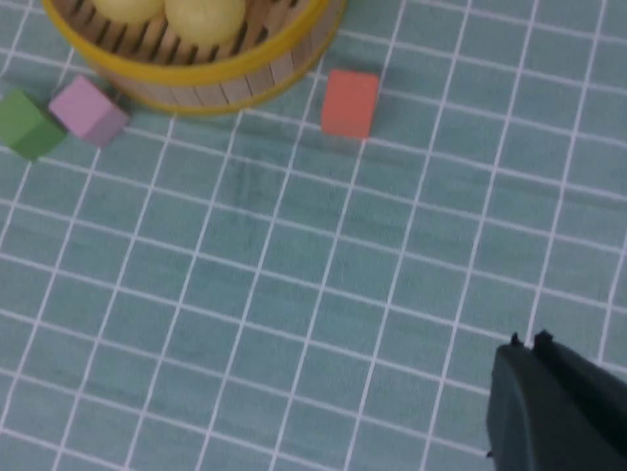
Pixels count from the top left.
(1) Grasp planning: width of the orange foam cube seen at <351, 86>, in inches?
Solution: 1.4 in
